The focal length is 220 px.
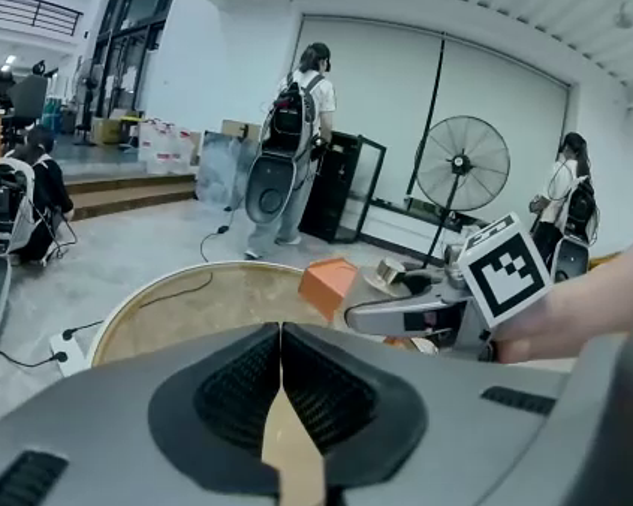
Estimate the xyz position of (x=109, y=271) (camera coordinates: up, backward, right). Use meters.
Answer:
(-0.148, -0.898, -1.055)

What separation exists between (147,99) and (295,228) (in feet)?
13.127

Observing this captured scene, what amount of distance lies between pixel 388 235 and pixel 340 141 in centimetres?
115.0

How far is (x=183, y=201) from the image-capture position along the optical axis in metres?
2.099

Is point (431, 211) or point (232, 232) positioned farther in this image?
point (431, 211)

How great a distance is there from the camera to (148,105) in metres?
2.490

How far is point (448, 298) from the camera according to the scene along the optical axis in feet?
0.664

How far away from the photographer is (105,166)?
1.561m

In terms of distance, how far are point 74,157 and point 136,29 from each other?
3636 millimetres

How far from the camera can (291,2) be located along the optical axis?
169.6cm

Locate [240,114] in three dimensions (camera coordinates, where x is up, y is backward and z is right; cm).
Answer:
(171.0, -234.4, -91.7)

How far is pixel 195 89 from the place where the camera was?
2.303 m

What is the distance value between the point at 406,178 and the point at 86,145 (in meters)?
4.554

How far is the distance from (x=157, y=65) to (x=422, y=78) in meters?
3.886

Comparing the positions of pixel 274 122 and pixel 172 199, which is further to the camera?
pixel 172 199

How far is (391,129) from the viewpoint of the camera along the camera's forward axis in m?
2.256

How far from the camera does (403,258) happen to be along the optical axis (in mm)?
2461

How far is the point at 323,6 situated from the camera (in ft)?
5.555

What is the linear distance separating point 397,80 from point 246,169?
6.541 feet

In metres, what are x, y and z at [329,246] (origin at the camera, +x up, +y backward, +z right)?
(0.063, -2.193, 0.130)

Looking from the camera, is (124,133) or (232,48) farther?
(124,133)

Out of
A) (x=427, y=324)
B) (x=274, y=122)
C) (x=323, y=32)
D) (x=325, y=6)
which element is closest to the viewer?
(x=427, y=324)

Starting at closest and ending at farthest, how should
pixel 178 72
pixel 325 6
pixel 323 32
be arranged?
pixel 325 6, pixel 323 32, pixel 178 72
